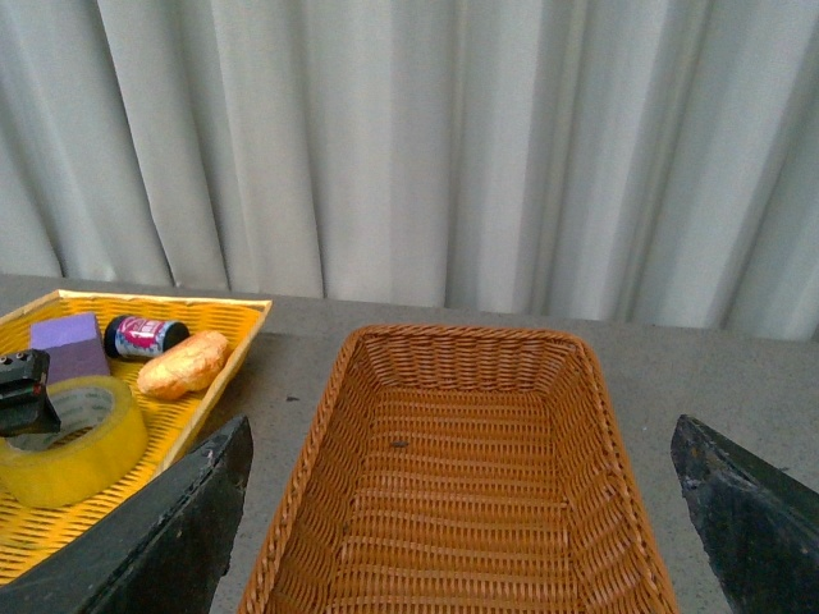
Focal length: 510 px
Looking at this wrist-camera photo, should the end effector go up or down to be pointed right at the tape at (44, 473)? -> Down.
How far must the jaws travel forward to reach the level of the yellow tray at (32, 534)? In inches, please. -> 6.9 in.
Which way should you move, and how far in each direction, so you point directly at the basket at (462, 482)? In inches, please. -> Right 1.4 in; down 10.3 in.
sideways + vertical offset from gripper axis to the yellow tray at (32, 534)
In inches, please. -> Left 11.8 in; down 10.7 in.
Ignoring left-right and up-down, how far ahead of the fingers along the tool axis is the basket at (462, 482)? In inches, please. -> 8.6 in.
Measured only along the gripper's pointing direction, how far away from the fingertips is the tape at (44, 473)? In inches, please. -> 7.8 in.
In which direction and by how much should the end effector translate sideways to align with the tape at (44, 473)? In inches, please. -> Left 11.5 in.
